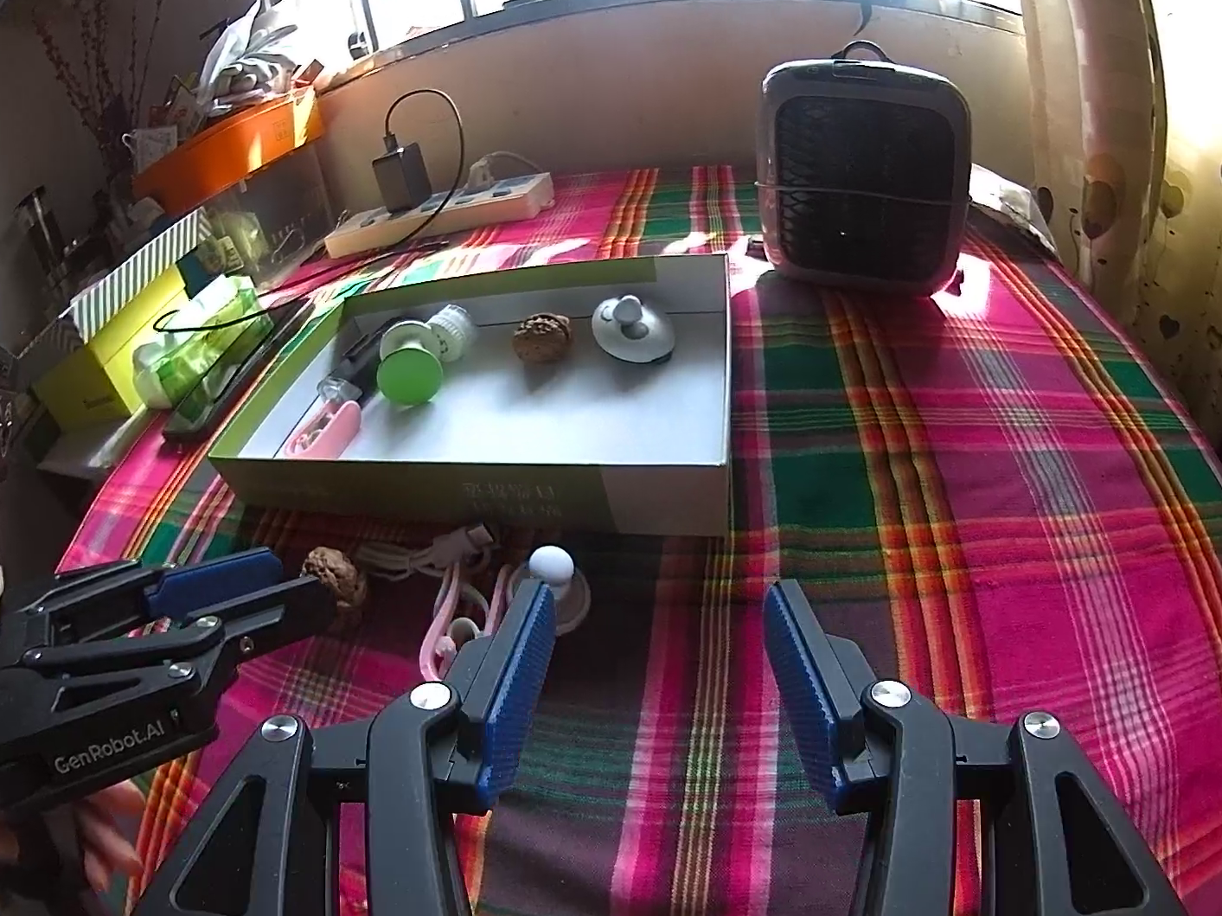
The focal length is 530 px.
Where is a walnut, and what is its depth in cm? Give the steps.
Pixel: (545, 336)
Edge pixels: (513, 338), (571, 338)
Apparent size = 571 - 513 = 58 px
Physical size: about 2.8 cm
Depth = focal length * physical size / apparent size = 530 * 2.8 / 58 = 25.6 cm
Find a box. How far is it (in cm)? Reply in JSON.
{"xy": [583, 442], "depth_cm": 21.7}
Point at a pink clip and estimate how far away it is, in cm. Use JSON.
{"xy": [323, 438], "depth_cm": 21.6}
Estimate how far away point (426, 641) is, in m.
0.141
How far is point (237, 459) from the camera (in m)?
0.183
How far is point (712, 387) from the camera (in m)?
0.232
